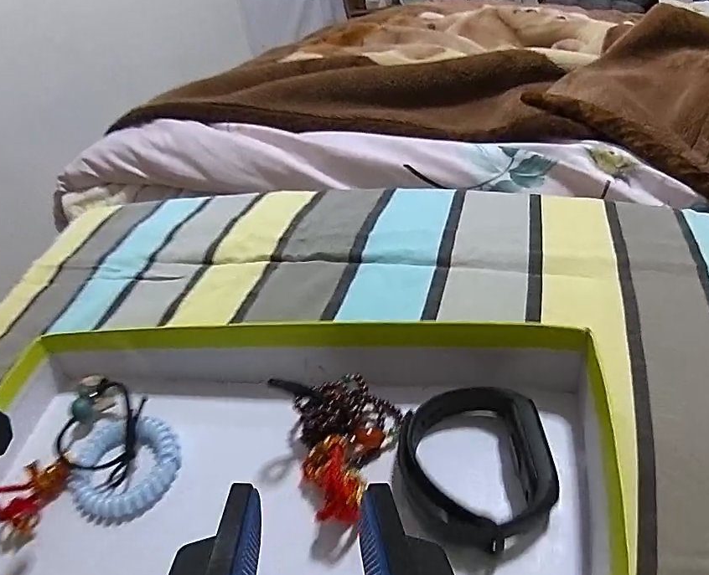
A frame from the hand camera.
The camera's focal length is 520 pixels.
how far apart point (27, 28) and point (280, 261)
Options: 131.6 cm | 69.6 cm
131.6 cm
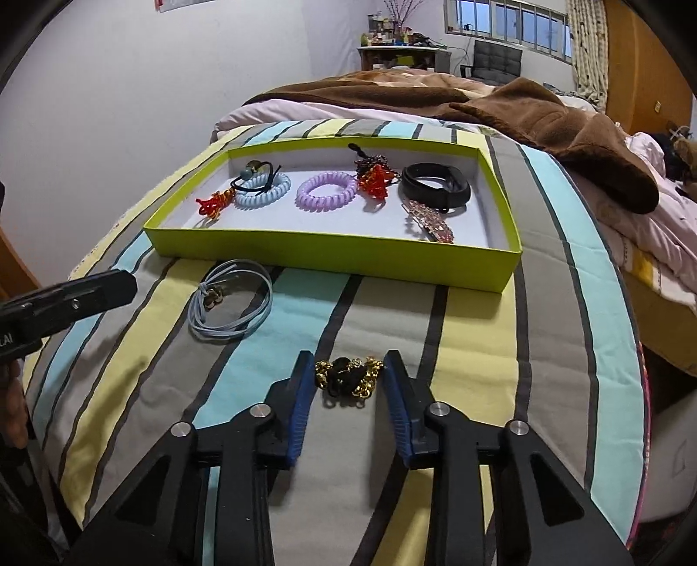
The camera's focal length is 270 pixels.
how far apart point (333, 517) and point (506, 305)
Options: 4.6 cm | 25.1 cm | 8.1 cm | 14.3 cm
14.3 cm
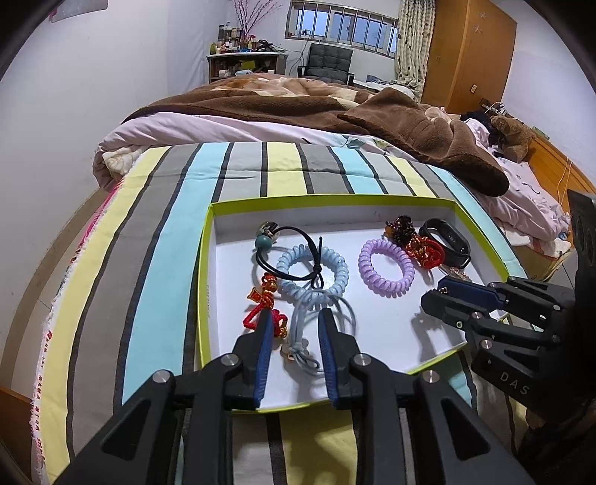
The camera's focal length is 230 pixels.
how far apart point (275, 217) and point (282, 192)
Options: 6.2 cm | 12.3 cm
6.2 cm
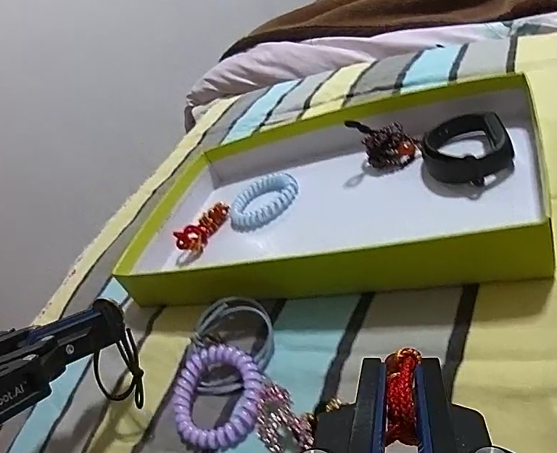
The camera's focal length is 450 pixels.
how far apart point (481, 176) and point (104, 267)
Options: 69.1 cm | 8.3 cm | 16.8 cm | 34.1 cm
34.1 cm
